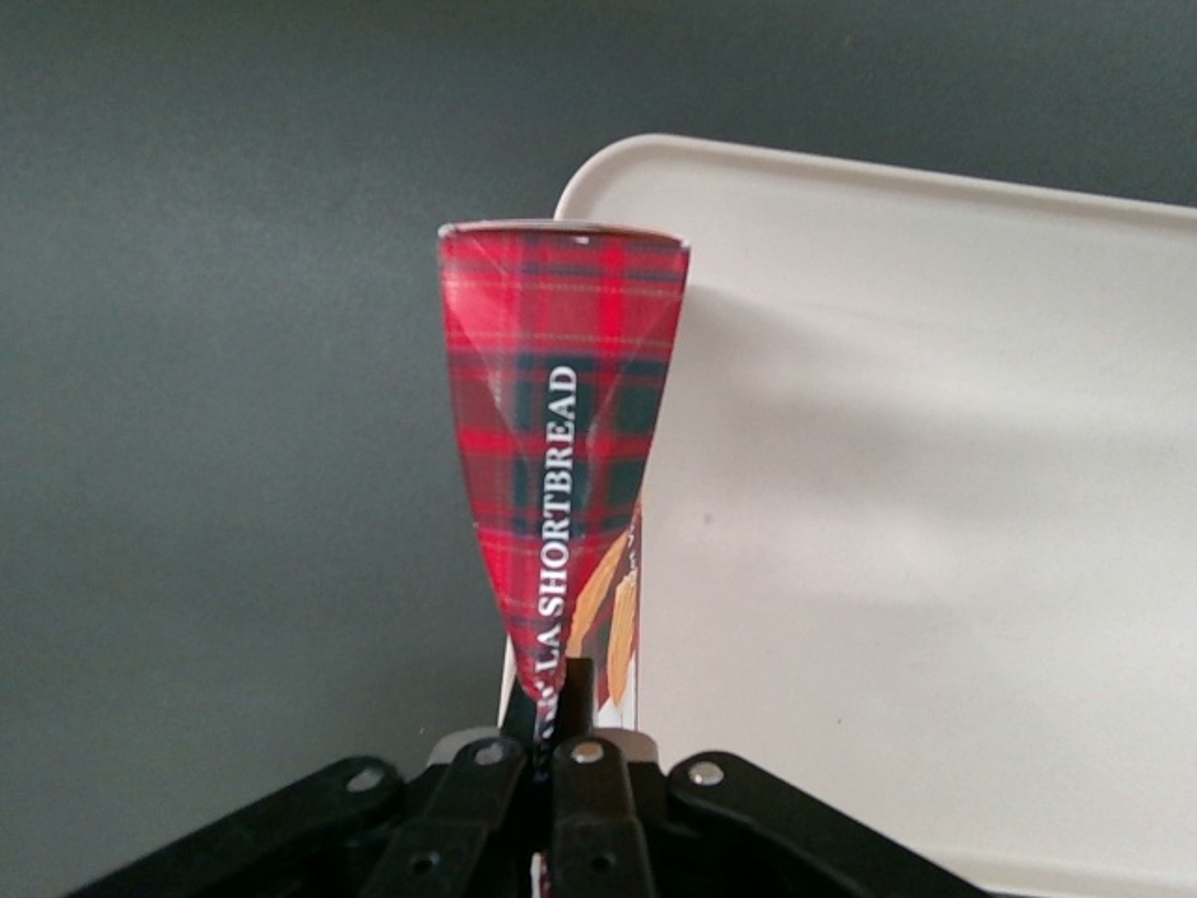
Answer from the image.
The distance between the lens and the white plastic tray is 269 millimetres.
